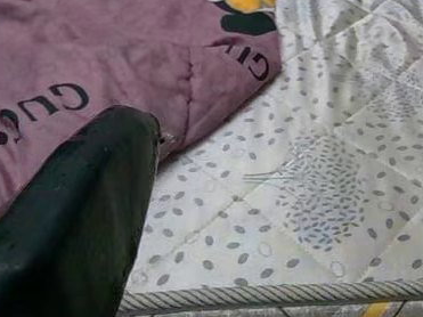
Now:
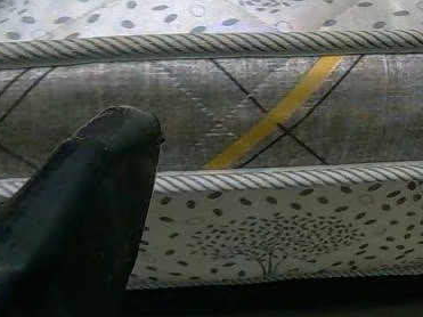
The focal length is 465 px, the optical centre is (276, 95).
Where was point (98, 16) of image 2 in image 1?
[183, 254]
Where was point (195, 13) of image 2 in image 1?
[263, 251]
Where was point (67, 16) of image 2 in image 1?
[158, 254]
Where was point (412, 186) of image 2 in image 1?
out of view
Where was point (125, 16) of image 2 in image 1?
[205, 255]
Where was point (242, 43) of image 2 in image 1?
[304, 297]
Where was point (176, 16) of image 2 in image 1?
[247, 256]
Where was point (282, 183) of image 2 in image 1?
out of view
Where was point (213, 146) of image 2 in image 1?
out of view
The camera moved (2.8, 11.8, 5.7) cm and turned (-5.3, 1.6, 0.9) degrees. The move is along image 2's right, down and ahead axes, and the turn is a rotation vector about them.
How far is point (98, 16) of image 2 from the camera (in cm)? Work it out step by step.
Match in image 1: (183, 254)
Lens distortion: small
With the camera's turn undone = (183, 254) rotated by (5.3, -1.6, -0.9) degrees = (174, 210)
Shift in y = 210 − 16 = 194 px
Pixels from centre = 210 − 95 = 115 px
Depth = (focal length × move down − pixels from centre × move ahead) ÷ shift = (465 × 11.8 − 115 × 5.7) ÷ 194 = (5487 − 655.5) ÷ 194 = 4831.5 ÷ 194 = 24.9 cm
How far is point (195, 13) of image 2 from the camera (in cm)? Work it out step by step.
Match in image 1: (263, 251)
Lens distortion: small
With the camera's turn undone = (263, 251) rotated by (5.3, -1.6, -0.9) degrees = (253, 205)
Shift in y = 205 − 13 = 192 px
Pixels from centre = 205 − 95 = 110 px
Depth = (focal length × move down − pixels from centre × move ahead) ÷ shift = (465 × 11.8 − 110 × 5.7) ÷ 192 = (5487 − 627) ÷ 192 = 4860 ÷ 192 = 25.3 cm
